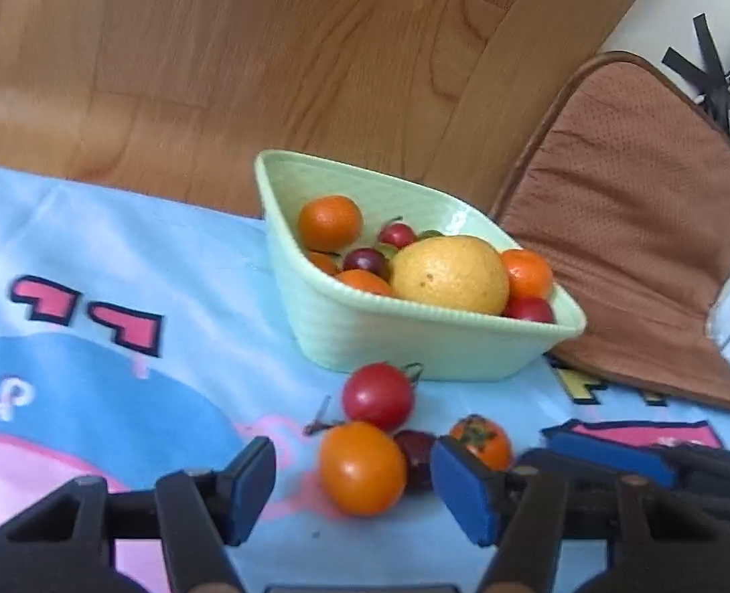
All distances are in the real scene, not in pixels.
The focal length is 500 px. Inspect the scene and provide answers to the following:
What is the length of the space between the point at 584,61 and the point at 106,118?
373 mm

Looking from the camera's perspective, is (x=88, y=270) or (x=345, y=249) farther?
(x=345, y=249)

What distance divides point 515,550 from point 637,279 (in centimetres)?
49.8

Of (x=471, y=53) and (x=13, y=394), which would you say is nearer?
(x=13, y=394)

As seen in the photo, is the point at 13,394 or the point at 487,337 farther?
the point at 487,337

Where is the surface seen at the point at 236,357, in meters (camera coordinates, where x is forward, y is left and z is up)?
(0.215, 0.057, -0.026)

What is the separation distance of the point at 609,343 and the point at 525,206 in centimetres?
13.5

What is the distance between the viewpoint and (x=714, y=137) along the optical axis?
393 millimetres

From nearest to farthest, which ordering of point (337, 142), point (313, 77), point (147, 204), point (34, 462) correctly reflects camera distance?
point (34, 462)
point (147, 204)
point (313, 77)
point (337, 142)

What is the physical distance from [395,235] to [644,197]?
261 millimetres

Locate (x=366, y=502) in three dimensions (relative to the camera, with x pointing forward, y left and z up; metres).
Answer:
(0.159, 0.000, -0.069)

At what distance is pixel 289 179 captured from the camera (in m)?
0.322

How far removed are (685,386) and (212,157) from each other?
41.6 centimetres

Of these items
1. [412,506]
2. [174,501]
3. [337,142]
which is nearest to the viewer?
[174,501]

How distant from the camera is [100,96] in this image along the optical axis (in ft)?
1.004

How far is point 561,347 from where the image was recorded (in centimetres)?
32.6

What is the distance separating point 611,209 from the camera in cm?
42.6

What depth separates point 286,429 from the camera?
193 millimetres

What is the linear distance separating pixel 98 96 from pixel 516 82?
0.316m

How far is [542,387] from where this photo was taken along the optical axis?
0.288 metres

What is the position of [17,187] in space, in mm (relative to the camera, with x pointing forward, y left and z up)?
(254, 218, 73)

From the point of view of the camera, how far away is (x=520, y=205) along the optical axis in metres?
0.410

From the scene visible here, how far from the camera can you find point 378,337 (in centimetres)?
21.1
